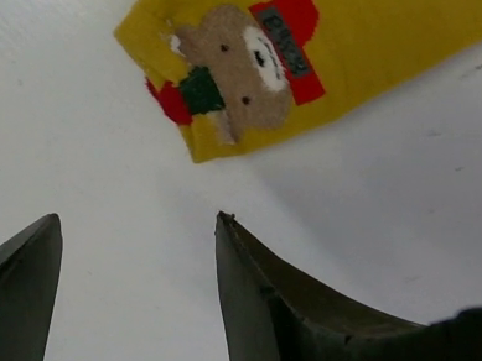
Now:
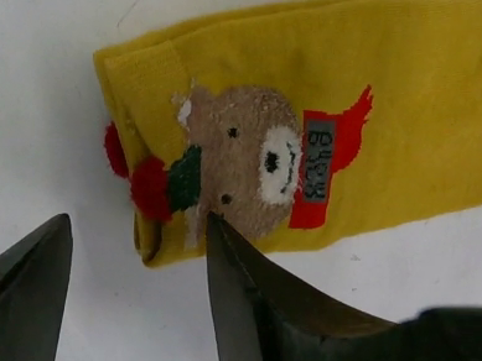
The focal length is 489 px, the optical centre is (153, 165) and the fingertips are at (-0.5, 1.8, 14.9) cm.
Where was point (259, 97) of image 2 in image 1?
[221, 13]
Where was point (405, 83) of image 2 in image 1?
out of view
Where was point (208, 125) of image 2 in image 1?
[203, 49]
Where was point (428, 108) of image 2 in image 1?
out of view
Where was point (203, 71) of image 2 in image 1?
[170, 12]
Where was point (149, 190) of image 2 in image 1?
[172, 104]
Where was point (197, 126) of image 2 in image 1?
[193, 52]
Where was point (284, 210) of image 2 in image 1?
[286, 92]
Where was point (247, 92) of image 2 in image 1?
[213, 14]
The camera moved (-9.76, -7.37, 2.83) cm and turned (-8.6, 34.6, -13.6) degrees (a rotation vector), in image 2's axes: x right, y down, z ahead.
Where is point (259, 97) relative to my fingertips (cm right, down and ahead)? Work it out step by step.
Same point in image 1: (221, 13)
Lens distortion: small
Corrected for the turn = (221, 13) rotated by (8.6, -34.6, 13.6) degrees = (-43, -106)
Disparity in x = -43 - 259 = -302 px
Pixels from centre = -43 - 153 = -196 px
Depth = (focal length * move right - pixels from centre * move ahead) / disparity = (489 * (-9.76) - (-196) * 2.83) / (-302) = (-4772.64 - (-554.68)) / (-302) = -4217.96 / (-302) = 14.0 cm
Right of the camera = (x - centre x) * depth / focal length = (259 - 153) * 14.0 / 489 = 3.0 cm
Down from the camera = (y - centre y) * depth / focal length = (97 - 165) * 14.0 / 489 = -1.9 cm
Offset = (right, down, depth) - fingertips = (3.0, -1.9, 14.0) - (-0.5, 1.8, 14.9) = (3.5, -3.7, -0.9) cm
Between the fingers? no
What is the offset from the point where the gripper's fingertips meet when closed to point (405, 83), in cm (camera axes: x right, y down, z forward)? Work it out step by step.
Same point in image 1: out of view, so can't triangulate
Depth: about 14.0 cm
Right of the camera = (x - centre x) * depth / focal length = (405 - 153) * 14.0 / 489 = 7.2 cm
Down from the camera = (y - centre y) * depth / focal length = (83 - 165) * 14.0 / 489 = -2.3 cm
Offset = (right, down, depth) - fingertips = (7.2, -2.3, 14.0) - (-0.5, 1.8, 14.9) = (7.7, -4.1, -0.9) cm
Between the fingers? no
